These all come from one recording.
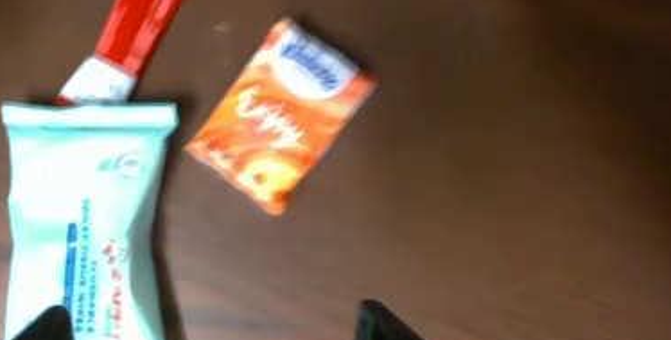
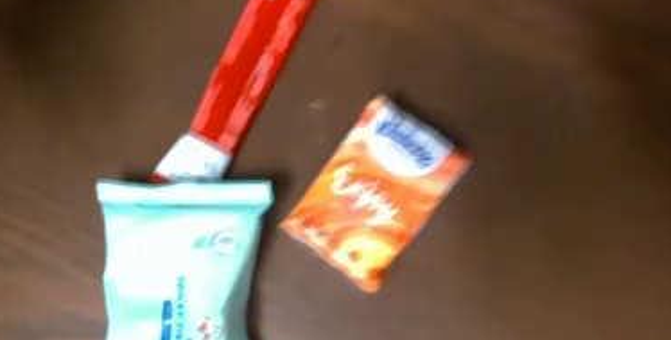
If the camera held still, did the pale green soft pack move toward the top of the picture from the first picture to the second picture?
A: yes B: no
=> B
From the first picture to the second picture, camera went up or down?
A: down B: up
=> B
